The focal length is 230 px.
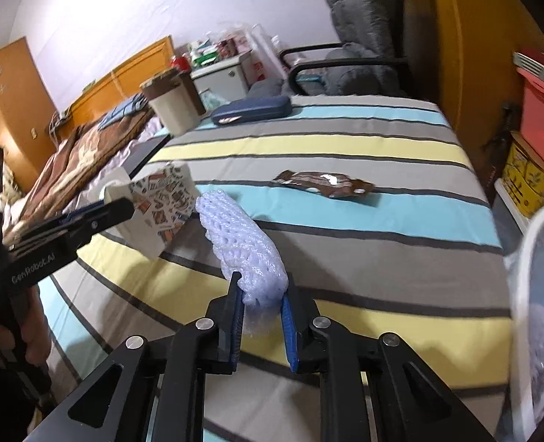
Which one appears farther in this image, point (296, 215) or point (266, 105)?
point (266, 105)

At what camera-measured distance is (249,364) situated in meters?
0.121

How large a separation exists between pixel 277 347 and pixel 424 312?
9.7cm

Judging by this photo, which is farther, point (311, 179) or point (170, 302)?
point (311, 179)

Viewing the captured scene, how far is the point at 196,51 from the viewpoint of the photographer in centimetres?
84.6

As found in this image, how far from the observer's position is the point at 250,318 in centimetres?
10.0

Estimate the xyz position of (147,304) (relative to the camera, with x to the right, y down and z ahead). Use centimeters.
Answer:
(-10.6, 7.2, 16.7)

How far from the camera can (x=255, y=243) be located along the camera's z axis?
12.2 cm

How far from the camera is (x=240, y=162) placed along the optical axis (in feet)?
0.919

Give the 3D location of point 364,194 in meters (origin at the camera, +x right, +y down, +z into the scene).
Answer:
(0.081, -0.023, 0.188)

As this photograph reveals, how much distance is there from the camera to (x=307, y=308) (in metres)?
0.088

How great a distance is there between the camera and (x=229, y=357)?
0.208 feet

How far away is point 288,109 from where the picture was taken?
13.77 inches

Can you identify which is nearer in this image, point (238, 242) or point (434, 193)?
point (238, 242)

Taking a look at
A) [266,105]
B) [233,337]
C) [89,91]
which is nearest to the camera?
[233,337]

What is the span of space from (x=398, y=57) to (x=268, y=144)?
40.8 cm

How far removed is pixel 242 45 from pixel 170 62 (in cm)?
45.1

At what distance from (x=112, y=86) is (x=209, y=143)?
139.2 cm

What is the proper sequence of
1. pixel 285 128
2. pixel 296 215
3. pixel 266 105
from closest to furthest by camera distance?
1. pixel 296 215
2. pixel 285 128
3. pixel 266 105

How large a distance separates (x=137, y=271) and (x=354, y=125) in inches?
12.56

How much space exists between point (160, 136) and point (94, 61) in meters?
1.498

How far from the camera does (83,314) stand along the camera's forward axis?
0.169 meters

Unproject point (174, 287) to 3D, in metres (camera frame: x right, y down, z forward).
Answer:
(-0.081, 0.056, 0.174)
